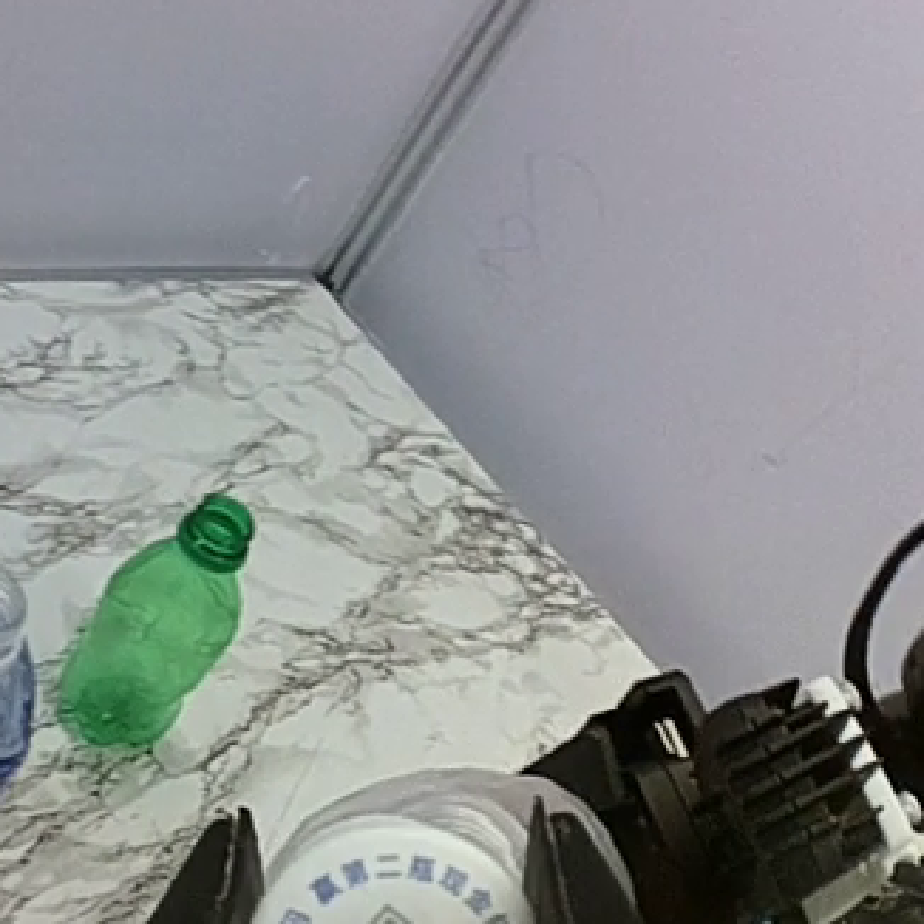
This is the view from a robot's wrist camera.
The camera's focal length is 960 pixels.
**If this photo were printed on thin paper and viewed from the back against a light, which side would the green cap seen at (219, 528) be on, right or left?**
right

**Scanning the image from left to right, would you reach the green bottle seen at (162, 622) after or before the gripper?**
before

